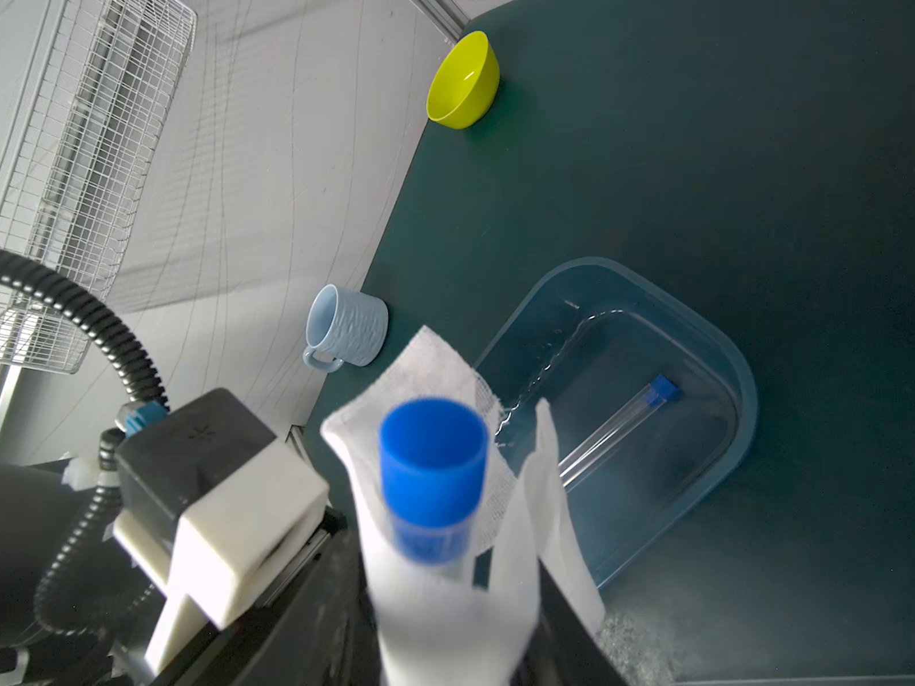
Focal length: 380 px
From the camera's perspective, should a hand pushing the test tube near (661, 391) sideways away from the gripper start on its left or right side? Answer: Left.
If this photo were rotated 180 degrees, would the blue tray near (597, 332) end up left of centre? Answer: Yes.
